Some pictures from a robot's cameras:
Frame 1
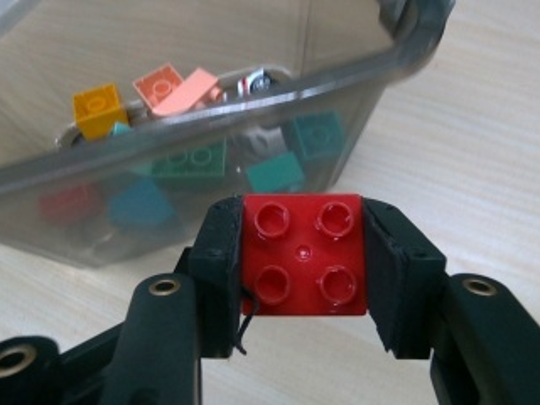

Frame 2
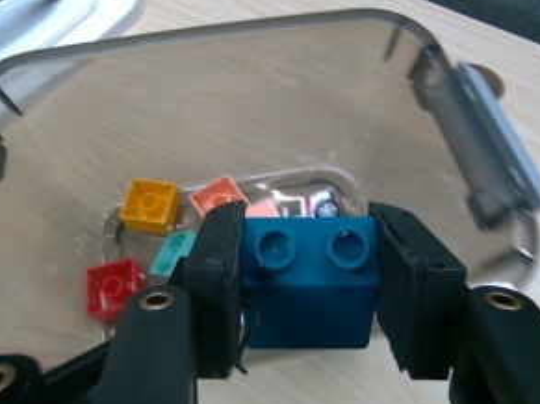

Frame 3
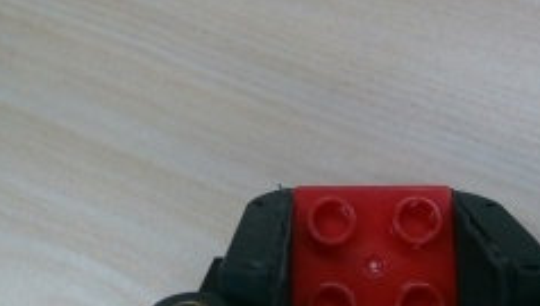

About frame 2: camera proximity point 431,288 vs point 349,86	point 431,288
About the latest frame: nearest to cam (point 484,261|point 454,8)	point 484,261
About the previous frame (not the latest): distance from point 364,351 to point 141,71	9 inches
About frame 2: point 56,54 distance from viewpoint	8 inches
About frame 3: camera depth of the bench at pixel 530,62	5 inches
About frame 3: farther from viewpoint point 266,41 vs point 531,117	point 266,41
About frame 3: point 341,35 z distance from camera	6 inches
